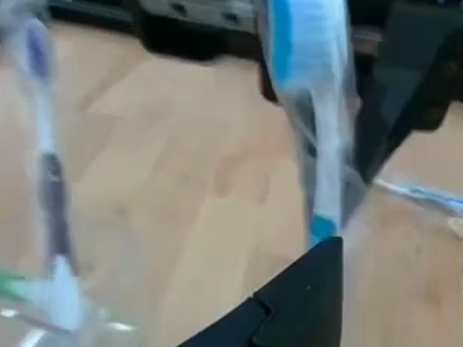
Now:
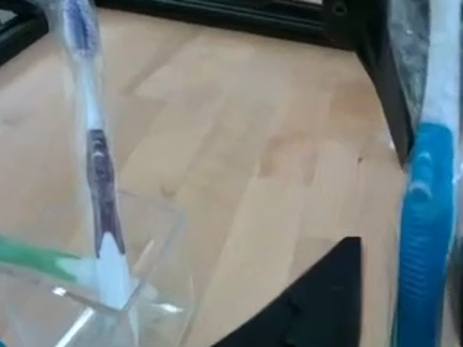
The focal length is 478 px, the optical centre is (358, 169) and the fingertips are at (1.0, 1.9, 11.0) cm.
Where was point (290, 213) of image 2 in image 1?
[243, 231]
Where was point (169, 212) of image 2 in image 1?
[122, 231]
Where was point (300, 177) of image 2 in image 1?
[254, 194]
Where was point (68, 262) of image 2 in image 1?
[19, 284]
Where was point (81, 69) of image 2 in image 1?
[37, 96]
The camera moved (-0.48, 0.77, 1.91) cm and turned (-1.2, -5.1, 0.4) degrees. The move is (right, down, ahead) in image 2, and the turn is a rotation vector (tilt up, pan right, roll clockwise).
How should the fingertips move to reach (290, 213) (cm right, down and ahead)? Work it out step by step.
In image 1: (243, 231)
Lens distortion: small
With the camera's turn undone = (243, 231) rotated by (1.2, 5.1, -0.4) degrees = (288, 221)
Parallax in y = 221 - 213 = 8 px, too small to triangulate
Depth ≈ 33.9 cm
Right of the camera = (x - centre x) × depth / focal length = (290 - 358) × 33.9 / 478 = -4.8 cm
Down from the camera = (y - centre y) × depth / focal length = (213 - 169) × 33.9 / 478 = 3.1 cm
Offset = (right, down, depth) - fingertips = (-4.8, 3.1, 33.9) - (1.0, 1.9, 11.0) = (-5.8, 1.2, 22.9) cm
Between the fingers? no
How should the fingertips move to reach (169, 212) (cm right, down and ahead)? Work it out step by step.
In image 1: (122, 231)
Lens distortion: small
With the camera's turn undone = (122, 231) rotated by (1.2, 5.1, -0.4) degrees = (174, 220)
Parallax in y = 220 - 212 = 8 px, too small to triangulate
Depth ≈ 32.4 cm
Right of the camera = (x - centre x) × depth / focal length = (169 - 358) × 32.4 / 478 = -12.8 cm
Down from the camera = (y - centre y) × depth / focal length = (212 - 169) × 32.4 / 478 = 2.9 cm
Offset = (right, down, depth) - fingertips = (-12.8, 2.9, 32.4) - (1.0, 1.9, 11.0) = (-13.8, 1.0, 21.4) cm
Between the fingers? no
